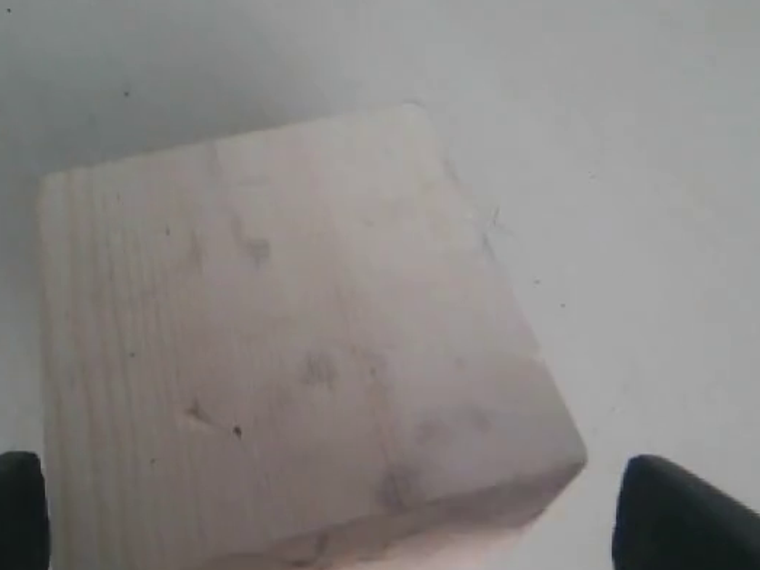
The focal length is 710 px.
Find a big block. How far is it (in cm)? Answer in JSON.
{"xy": [291, 351], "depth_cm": 11.7}
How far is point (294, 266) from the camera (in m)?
0.12
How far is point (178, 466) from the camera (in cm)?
11.0
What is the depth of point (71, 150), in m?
0.24
